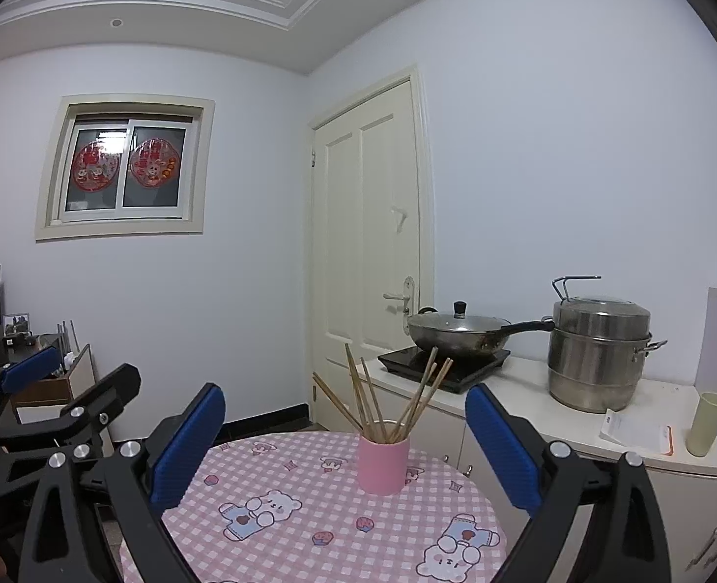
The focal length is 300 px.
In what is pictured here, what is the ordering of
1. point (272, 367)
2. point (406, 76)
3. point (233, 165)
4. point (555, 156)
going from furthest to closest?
point (272, 367) → point (233, 165) → point (406, 76) → point (555, 156)

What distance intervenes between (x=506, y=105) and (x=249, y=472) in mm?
1349

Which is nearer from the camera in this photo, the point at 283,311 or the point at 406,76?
the point at 406,76

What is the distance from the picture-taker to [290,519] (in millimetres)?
347

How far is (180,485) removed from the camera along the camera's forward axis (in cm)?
6.8

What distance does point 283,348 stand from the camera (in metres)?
1.892

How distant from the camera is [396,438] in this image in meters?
0.459

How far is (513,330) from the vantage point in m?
0.638

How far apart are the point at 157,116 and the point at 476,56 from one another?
1.766 metres

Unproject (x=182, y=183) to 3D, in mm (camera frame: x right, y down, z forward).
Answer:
(-1024, -643, 1496)

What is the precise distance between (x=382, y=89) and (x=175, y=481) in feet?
5.592

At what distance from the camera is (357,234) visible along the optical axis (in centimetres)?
157.6

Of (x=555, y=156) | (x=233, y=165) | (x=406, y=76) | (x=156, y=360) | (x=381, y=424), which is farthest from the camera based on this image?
(x=233, y=165)

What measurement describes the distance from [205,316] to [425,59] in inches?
70.06

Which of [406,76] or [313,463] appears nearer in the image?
[313,463]

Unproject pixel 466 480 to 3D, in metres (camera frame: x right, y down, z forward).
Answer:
(0.193, 0.328, 0.434)

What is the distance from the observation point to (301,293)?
195.3cm

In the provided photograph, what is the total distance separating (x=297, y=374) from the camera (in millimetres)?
1961

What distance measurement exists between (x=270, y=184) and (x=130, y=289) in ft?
3.424

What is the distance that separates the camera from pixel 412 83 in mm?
1197

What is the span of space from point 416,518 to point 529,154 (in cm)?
108.5

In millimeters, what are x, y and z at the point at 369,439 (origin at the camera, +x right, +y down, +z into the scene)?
(20, 238, 450)

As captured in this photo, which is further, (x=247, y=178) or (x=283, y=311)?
(x=283, y=311)
